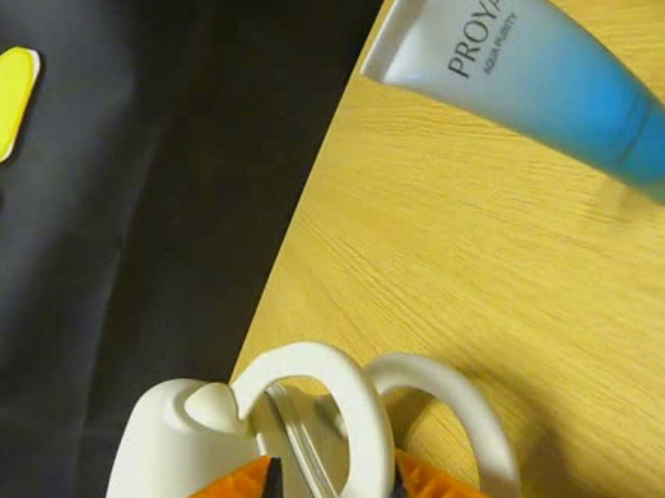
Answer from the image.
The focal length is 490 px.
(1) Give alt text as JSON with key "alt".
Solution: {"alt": "A blue and white tube and a white object with curved loops on a wood-grain surface beside a black area"}
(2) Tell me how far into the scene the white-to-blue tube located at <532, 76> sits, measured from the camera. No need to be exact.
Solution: About 10 cm.
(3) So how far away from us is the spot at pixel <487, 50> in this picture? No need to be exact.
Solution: About 10 cm.
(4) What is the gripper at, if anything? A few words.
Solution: A white object with curved loops
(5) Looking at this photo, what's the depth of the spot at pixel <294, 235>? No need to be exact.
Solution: About 50 cm.
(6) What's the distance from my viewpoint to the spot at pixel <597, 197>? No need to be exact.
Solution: About 18 cm.
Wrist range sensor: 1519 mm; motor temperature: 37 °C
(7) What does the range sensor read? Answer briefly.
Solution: 1519 mm
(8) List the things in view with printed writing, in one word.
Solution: Tube
